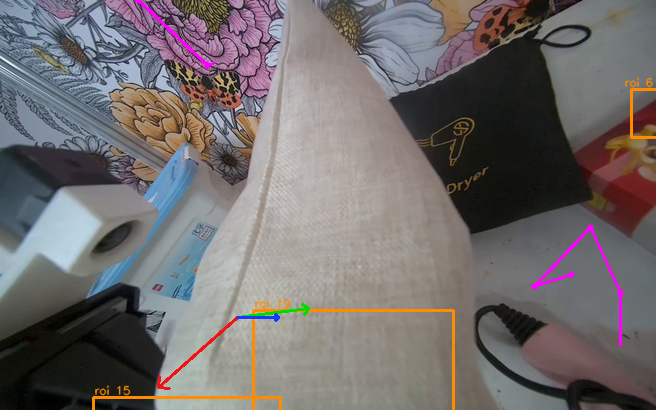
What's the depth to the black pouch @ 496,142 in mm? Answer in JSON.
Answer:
{"estimate_mm": 234}
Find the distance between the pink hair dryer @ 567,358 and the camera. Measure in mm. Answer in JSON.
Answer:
{"estimate_mm": 142}
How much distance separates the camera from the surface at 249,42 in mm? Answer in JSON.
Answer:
{"estimate_mm": 409}
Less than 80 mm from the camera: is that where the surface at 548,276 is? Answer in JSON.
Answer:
{"estimate": false}
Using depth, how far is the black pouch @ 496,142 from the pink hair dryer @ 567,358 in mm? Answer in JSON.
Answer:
{"estimate_mm": 179}
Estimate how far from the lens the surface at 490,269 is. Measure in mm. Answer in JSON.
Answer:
{"estimate_mm": 213}
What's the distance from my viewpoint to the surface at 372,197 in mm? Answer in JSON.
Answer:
{"estimate_mm": 68}
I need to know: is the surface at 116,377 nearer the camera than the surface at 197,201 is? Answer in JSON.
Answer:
{"estimate": true}
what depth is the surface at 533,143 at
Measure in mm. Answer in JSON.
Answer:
{"estimate_mm": 199}
